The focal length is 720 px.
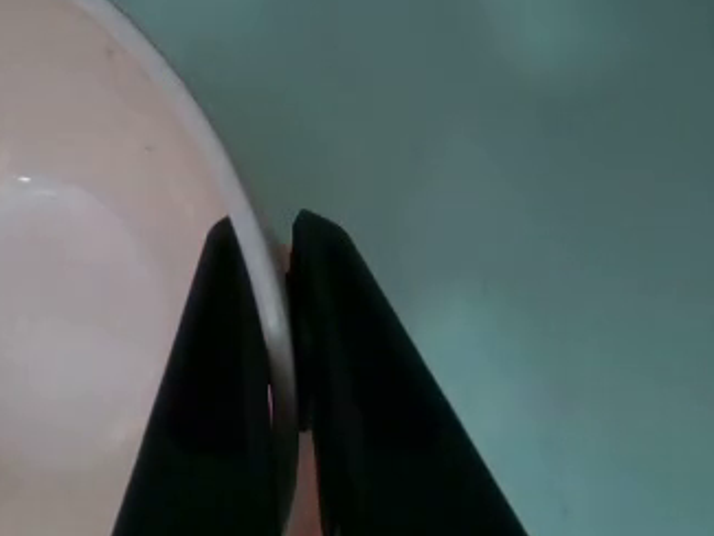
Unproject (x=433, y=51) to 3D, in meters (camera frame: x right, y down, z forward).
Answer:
(0.027, -0.078, 0.264)

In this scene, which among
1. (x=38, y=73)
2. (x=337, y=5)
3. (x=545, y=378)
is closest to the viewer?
(x=38, y=73)

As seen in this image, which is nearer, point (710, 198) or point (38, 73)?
point (38, 73)

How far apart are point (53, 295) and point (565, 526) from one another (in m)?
0.15

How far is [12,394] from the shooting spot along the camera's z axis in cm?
16.0

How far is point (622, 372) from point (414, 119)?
0.337ft

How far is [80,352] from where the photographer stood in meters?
0.16

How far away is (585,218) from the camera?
22.2cm

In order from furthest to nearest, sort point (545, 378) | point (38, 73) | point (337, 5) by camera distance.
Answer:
point (337, 5)
point (545, 378)
point (38, 73)

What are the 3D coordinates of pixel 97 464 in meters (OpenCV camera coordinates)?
(-0.060, 0.046, 0.161)

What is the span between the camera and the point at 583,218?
222 millimetres

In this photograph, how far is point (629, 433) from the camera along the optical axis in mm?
199

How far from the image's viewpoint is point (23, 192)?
156 mm

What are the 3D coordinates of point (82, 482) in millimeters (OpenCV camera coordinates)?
(-64, 51, 161)

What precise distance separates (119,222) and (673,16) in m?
0.20

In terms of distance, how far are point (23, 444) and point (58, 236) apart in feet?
0.17

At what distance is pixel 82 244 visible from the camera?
0.512 ft

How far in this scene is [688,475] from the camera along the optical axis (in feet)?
0.65

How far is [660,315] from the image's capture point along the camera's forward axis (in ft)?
0.67

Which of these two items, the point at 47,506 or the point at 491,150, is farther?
the point at 491,150

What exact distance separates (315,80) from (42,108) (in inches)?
5.20

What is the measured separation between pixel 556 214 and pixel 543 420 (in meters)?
0.06

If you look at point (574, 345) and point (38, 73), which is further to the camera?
point (574, 345)
